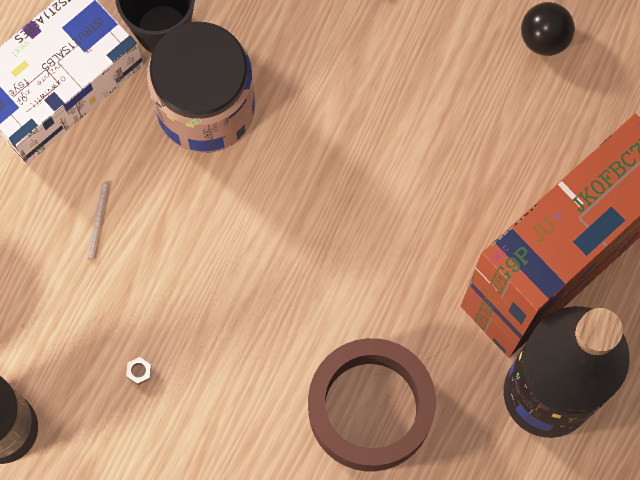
Prompt: Tell which is farther away: the cup at <154, 18> or the box at <559, 243>. Tell me briefly.
Response: Farther: the cup

Prompt: Roughly how far is the box at <559, 243> from the spot at <201, 25> in the actual scene? Tell me briefly.
Response: Best guess: 1.2 ft.

Prompt: what depth is the nut at <133, 365> at
Answer in a sentence.
Response: I'd say 5.3 ft.

Prompt: Please report the distance between the lens and the bottle at <567, 370>. Answer in a sentence.
Response: I'd say 4.6 ft.

Prompt: Let me know the depth of the spot at <312, 413>. Answer in a sentence.
Response: It's roughly 5.1 ft from the lens.

Prompt: What's the depth to the spot at <571, 281>? Answer in a sentence.
Response: It's about 4.7 ft away.

Prompt: Report the depth value at the spot at <201, 25>. Answer in a sentence.
Response: It's about 5.2 ft away.

Prompt: Is the spot at <334, 320> less than 3.3 ft away from where the picture was taken?
Response: no

